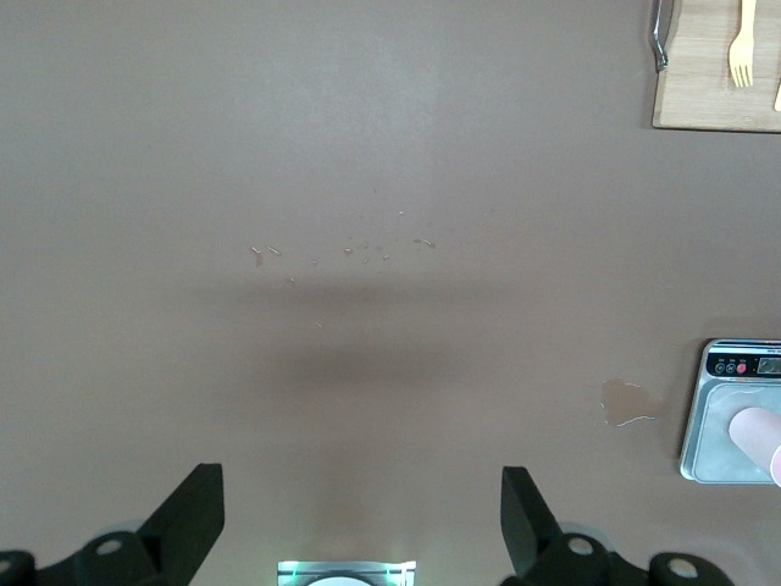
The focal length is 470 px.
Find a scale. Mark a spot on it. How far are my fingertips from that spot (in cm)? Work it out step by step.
Where the fingertips would meet: pixel (364, 477), depth ≈ 16.4 cm
Scale: pixel (738, 379), depth ≈ 60.4 cm
Forward = object depth − fingertip depth = 60.4 − 16.4 = 44.0 cm
Right of the fingertips ≈ 45.4 cm
Down from the fingertips ≈ 4.2 cm
Straight-line distance = √(forward² + right² + down²) = √(44.0² + 45.4² + 4.2²) = 63.4 cm
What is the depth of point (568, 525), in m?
0.673
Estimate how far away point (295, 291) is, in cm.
56.8
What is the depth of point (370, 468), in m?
0.632
